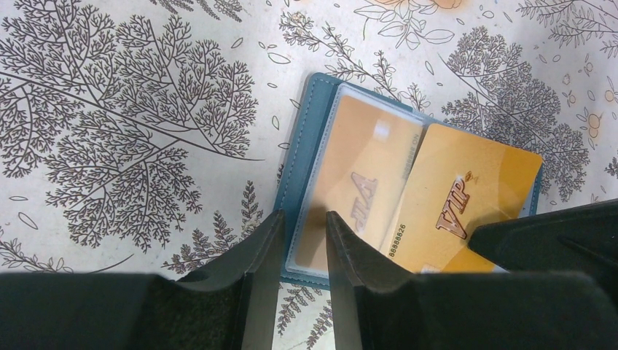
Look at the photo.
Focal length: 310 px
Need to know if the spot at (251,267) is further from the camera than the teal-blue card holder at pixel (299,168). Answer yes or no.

No

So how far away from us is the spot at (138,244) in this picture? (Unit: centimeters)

13.7

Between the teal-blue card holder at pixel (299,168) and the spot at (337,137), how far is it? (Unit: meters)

0.024

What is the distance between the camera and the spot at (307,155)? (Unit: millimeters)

154

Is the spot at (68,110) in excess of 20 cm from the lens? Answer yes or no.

No

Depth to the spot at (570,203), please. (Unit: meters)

0.208

